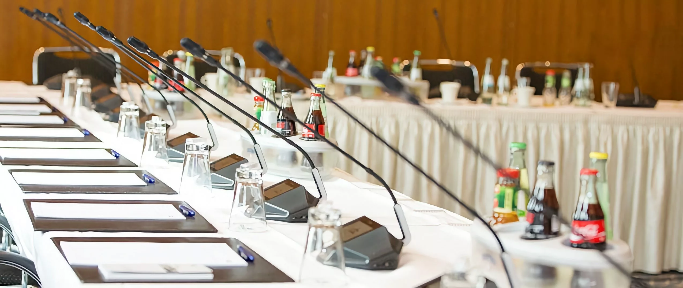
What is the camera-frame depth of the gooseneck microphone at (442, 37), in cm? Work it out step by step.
Edge pixels: (434, 8), (450, 59)
True size parallel to the image plane: about 34.0 cm
Size in the image = sqrt((450 - 434)^2 + (59 - 8)^2) = 53 px
Focal length: about 1730 px
Depth = focal length * true size / size in the image = 1730 * 34.0 / 53 = 1109.8 cm
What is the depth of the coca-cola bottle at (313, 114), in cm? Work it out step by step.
Edge pixels: (320, 93), (310, 140)
True size parallel to the image plane: about 11.7 cm
Size in the image = sqrt((320 - 310)^2 + (140 - 93)^2) = 48 px
Depth = focal length * true size / size in the image = 1730 * 11.7 / 48 = 421.7 cm
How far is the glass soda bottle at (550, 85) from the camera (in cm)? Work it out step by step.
Edge pixels: (549, 69), (549, 106)
True size parallel to the image plane: about 15.7 cm
Size in the image = 106 - 69 = 37 px
Depth = focal length * true size / size in the image = 1730 * 15.7 / 37 = 734.1 cm
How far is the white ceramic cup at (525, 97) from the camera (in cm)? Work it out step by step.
Edge pixels: (513, 91), (535, 91)
True size parallel to the image plane: about 8.8 cm
Size in the image = 535 - 513 = 22 px
Depth = focal length * true size / size in the image = 1730 * 8.8 / 22 = 692.0 cm
